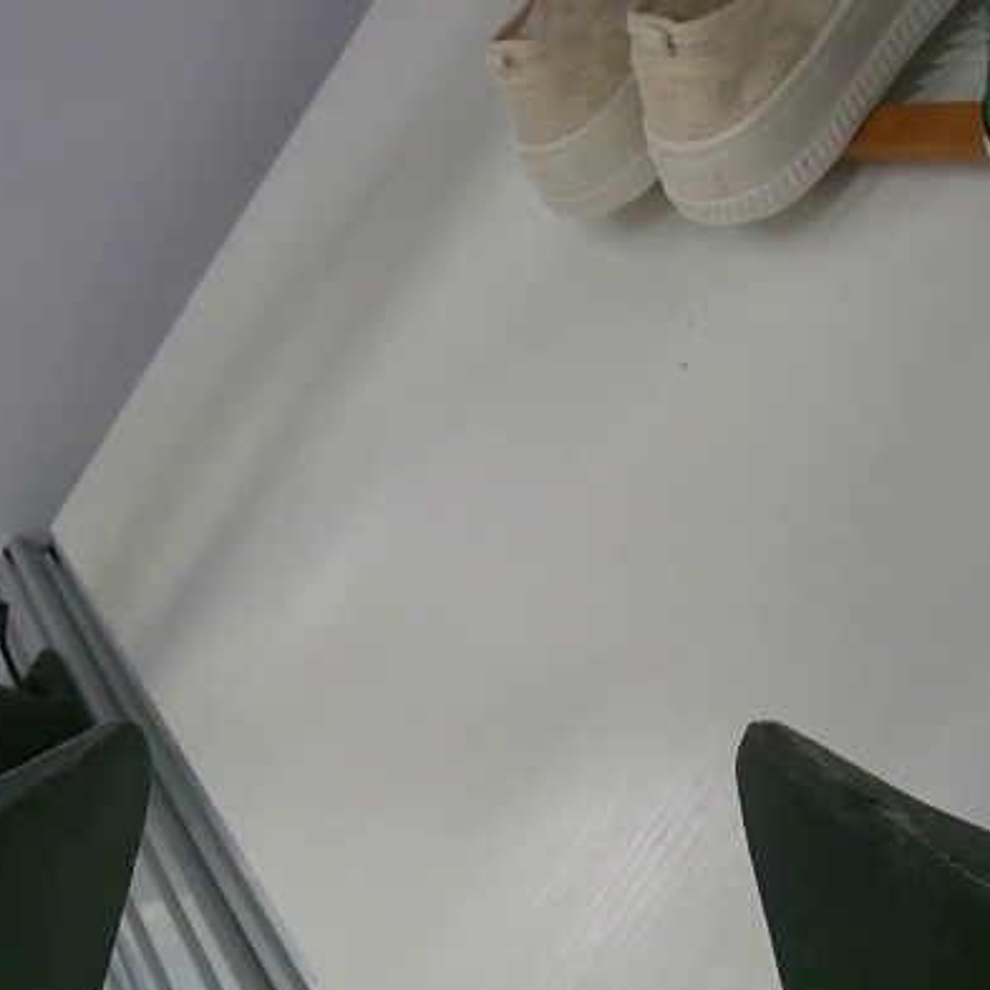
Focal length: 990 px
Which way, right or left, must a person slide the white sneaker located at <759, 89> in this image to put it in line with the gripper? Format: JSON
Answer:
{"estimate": "left"}
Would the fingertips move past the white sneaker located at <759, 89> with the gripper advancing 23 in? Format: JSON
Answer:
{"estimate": true}
